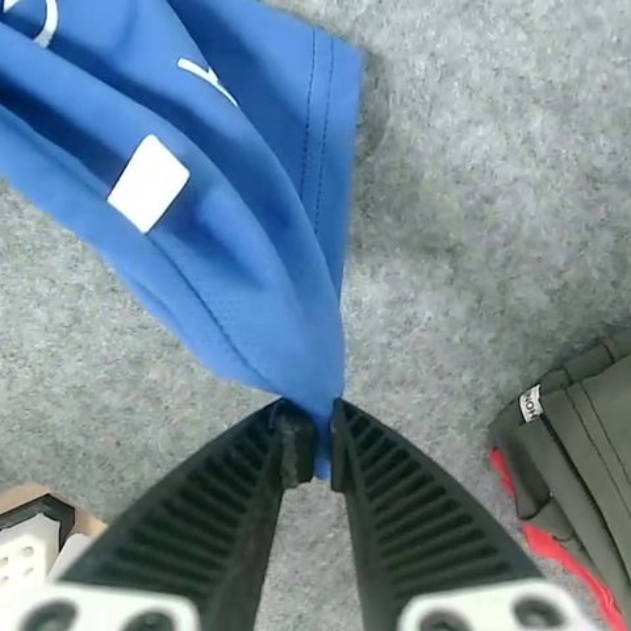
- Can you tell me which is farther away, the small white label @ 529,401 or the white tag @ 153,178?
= small white label
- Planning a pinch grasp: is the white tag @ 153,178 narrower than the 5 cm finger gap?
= Yes.
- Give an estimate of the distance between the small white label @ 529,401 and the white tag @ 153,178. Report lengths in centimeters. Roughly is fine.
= 17
